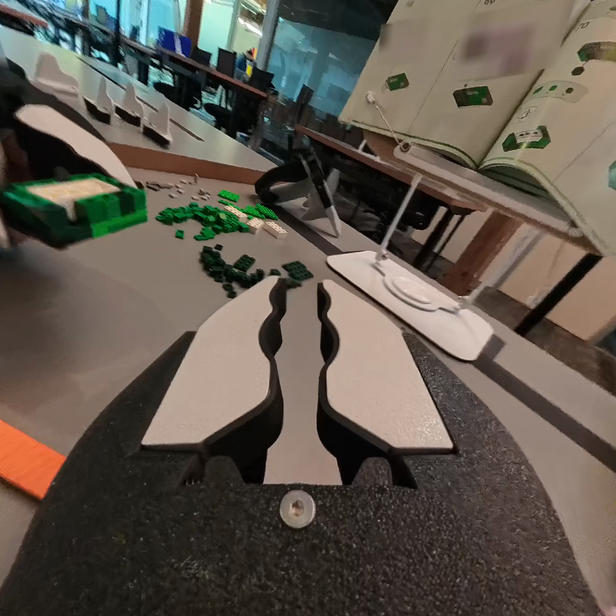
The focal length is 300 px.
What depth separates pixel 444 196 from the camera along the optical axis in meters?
1.475

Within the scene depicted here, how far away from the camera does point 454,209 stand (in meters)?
1.661

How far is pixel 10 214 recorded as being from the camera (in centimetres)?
12.0

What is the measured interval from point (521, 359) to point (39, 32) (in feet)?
23.971

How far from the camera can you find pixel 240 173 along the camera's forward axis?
575 millimetres

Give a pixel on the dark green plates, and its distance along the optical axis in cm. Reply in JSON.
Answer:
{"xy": [245, 261], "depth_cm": 32.9}

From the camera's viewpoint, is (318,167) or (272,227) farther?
(318,167)

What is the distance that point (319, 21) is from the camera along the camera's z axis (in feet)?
13.917

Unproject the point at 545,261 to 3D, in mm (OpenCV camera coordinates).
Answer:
(2395, -477, 3079)

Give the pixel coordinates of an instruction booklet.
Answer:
[483,76]

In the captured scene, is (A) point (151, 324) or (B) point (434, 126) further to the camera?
(B) point (434, 126)

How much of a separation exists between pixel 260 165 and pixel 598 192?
0.569 m

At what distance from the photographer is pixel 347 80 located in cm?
421.8

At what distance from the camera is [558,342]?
265.3 centimetres

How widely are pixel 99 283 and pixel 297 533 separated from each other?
24.4cm

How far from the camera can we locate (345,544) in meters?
0.046

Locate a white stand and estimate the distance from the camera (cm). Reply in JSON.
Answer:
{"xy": [417, 310], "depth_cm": 39.3}

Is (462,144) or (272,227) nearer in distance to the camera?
(462,144)

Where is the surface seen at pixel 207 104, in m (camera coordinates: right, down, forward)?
(-1.155, -2.310, 3.295)

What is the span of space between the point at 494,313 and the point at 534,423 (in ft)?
9.041
